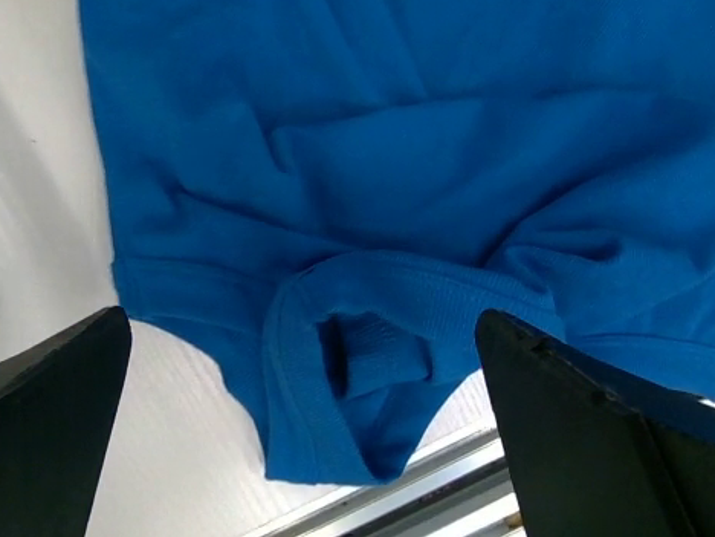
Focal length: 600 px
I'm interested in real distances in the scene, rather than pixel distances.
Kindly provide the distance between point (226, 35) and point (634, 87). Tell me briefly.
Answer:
Roughly 179 millimetres.
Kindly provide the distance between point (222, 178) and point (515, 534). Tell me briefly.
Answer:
Roughly 218 millimetres.
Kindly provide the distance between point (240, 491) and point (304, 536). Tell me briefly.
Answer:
Roughly 38 millimetres.
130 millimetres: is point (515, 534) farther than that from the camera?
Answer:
yes
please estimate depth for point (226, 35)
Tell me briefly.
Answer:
Estimated at 247 millimetres.
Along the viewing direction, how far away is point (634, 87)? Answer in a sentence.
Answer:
I'd estimate 266 millimetres.
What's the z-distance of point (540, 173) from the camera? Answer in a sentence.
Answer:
The camera is 258 millimetres from point (540, 173).
